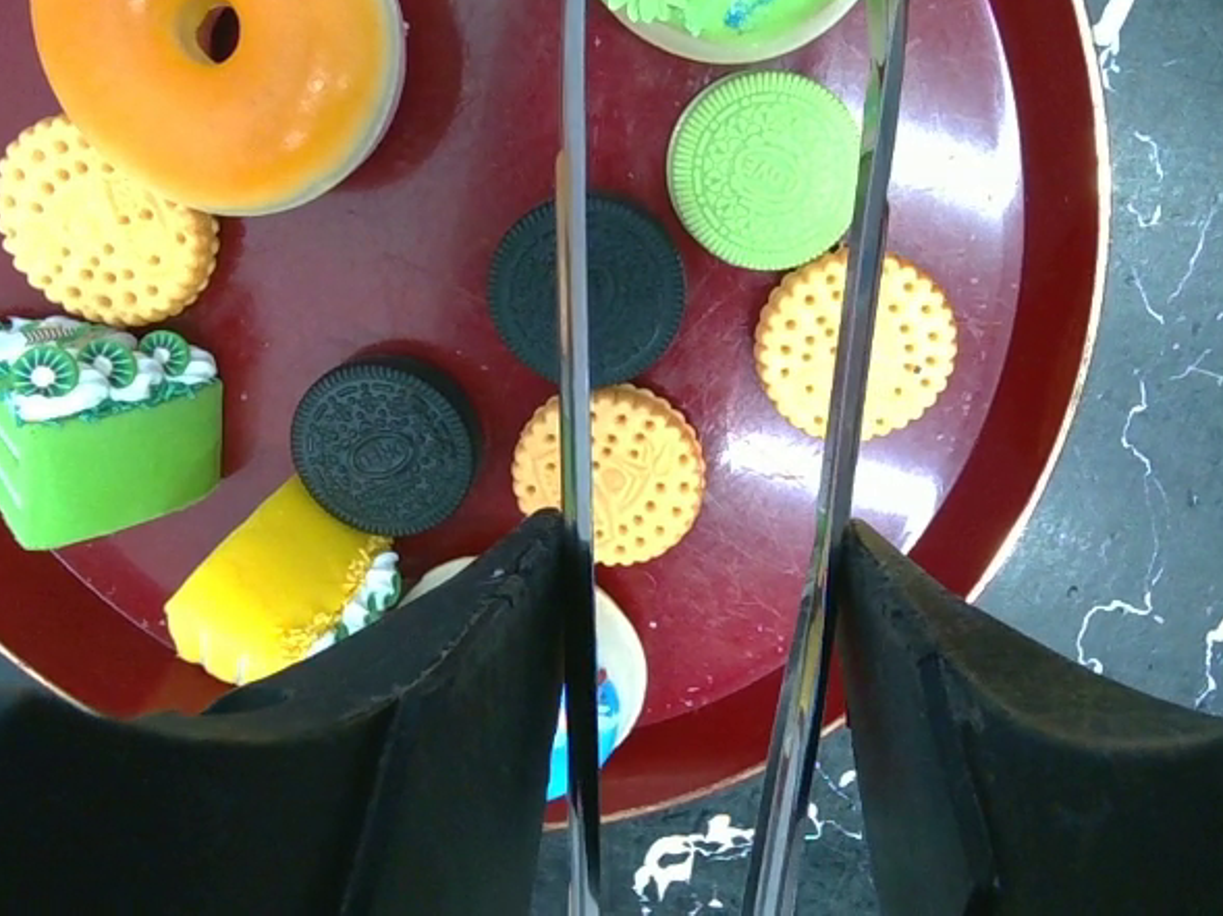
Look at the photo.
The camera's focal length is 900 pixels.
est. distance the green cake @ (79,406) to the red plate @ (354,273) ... 6.4 centimeters
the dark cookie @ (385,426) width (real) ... 4.5 centimeters
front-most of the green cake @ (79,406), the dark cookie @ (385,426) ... the green cake
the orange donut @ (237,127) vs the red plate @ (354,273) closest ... the orange donut
